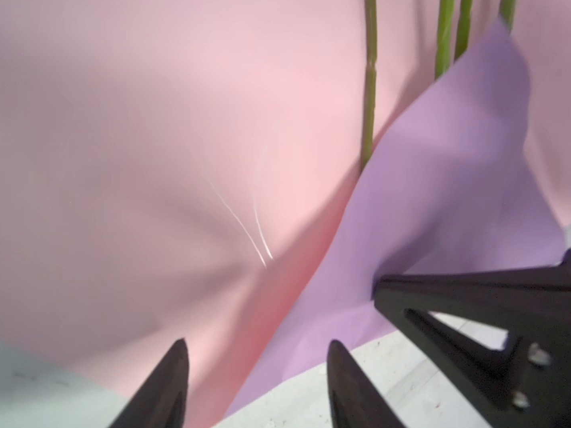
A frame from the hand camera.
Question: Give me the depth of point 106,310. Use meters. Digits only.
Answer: 0.093

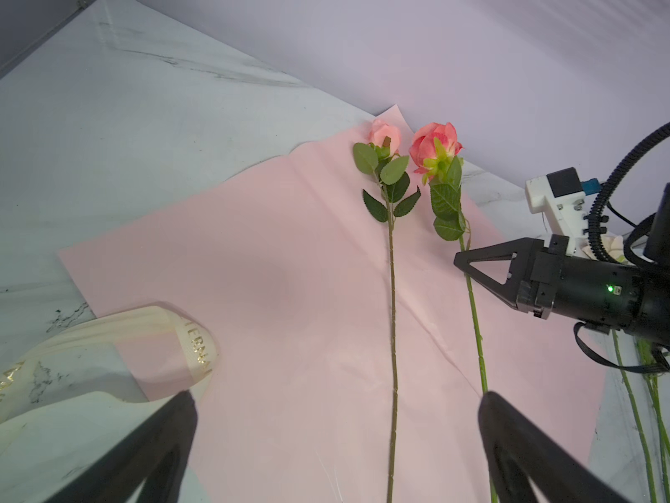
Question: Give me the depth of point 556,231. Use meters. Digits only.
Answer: 0.286

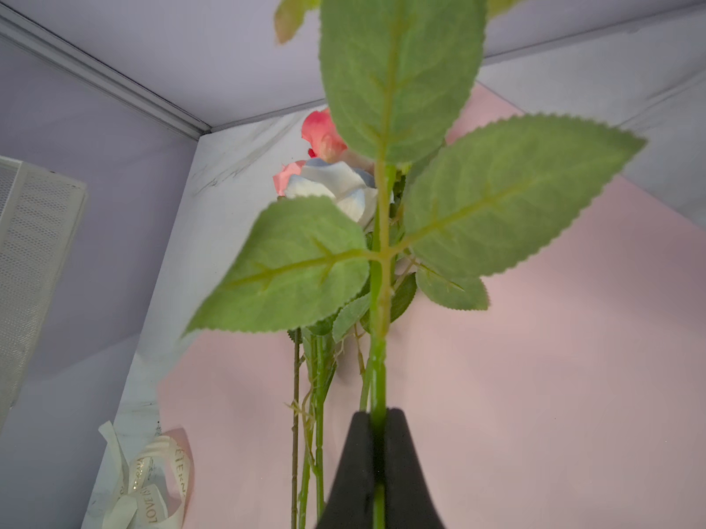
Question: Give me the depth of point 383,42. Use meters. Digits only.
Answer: 0.065

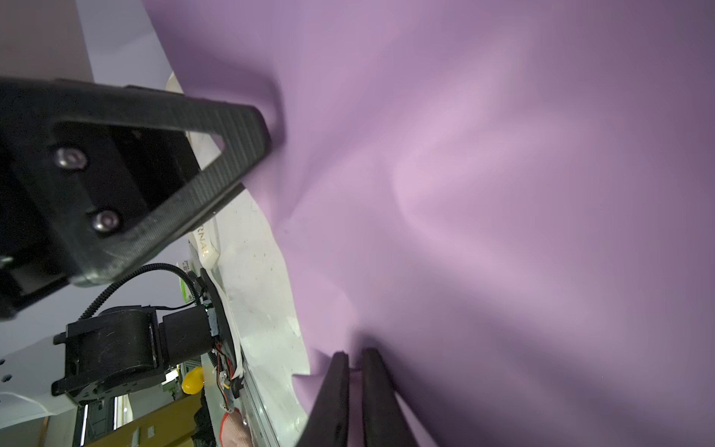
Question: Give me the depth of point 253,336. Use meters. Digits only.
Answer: 0.234

